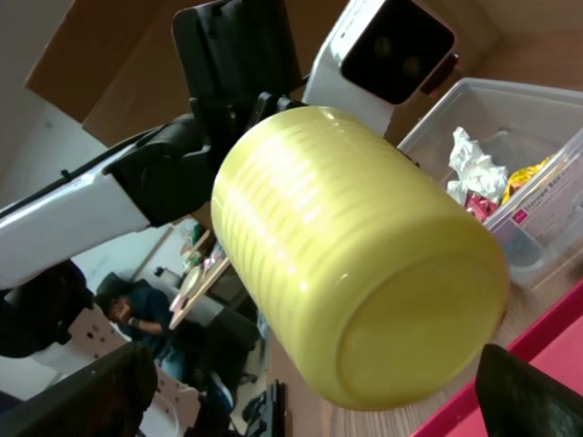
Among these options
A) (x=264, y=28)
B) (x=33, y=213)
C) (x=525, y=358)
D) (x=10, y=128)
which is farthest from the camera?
(x=10, y=128)

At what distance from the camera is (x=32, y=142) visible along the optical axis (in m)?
2.308

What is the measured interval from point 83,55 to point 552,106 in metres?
0.894

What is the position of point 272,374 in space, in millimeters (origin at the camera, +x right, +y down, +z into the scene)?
(-34, 291, 735)

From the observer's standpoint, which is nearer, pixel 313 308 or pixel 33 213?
pixel 313 308

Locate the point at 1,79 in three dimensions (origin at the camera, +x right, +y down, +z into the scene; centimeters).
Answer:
(-157.0, -75.6, 220.3)

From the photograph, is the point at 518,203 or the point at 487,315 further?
the point at 518,203

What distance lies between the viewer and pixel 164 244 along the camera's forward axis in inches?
98.29

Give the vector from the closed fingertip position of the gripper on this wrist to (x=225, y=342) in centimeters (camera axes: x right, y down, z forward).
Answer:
(-43.6, 78.5, 252.0)

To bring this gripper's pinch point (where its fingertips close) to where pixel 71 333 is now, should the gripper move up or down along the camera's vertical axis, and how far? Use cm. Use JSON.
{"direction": "down", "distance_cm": 8.3}

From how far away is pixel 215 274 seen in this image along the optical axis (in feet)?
6.533

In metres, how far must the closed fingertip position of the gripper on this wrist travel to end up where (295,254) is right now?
0.026

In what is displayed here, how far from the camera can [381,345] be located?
94mm

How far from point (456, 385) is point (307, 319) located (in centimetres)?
37.8

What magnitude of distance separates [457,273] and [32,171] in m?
2.754

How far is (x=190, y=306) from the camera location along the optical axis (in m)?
2.071

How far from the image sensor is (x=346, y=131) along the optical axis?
0.419ft

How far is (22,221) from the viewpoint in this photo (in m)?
0.323

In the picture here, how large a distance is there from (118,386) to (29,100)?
267.3cm

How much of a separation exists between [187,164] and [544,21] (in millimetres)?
673

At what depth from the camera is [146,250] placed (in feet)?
8.258

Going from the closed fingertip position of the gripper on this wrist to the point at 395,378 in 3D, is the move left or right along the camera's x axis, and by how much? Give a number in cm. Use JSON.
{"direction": "right", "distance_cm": 2.2}

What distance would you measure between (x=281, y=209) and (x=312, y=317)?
32mm

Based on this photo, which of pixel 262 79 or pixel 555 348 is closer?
pixel 262 79

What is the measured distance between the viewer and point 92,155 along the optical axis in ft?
7.691

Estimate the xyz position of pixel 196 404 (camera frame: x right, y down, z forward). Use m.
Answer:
(-0.121, 0.237, 0.506)

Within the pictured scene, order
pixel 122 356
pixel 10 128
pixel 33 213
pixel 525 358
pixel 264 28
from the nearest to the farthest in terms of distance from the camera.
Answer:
1. pixel 122 356
2. pixel 264 28
3. pixel 33 213
4. pixel 525 358
5. pixel 10 128
